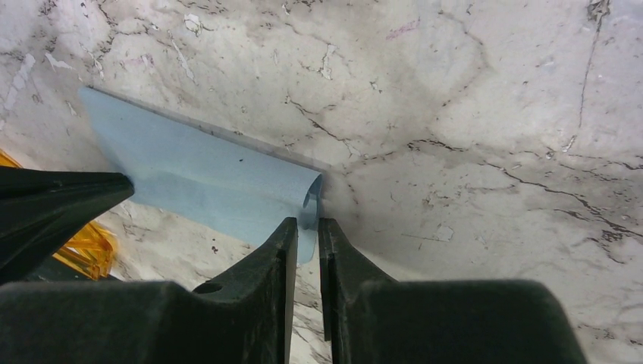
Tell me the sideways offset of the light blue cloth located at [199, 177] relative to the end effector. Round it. Left 0.05 metres
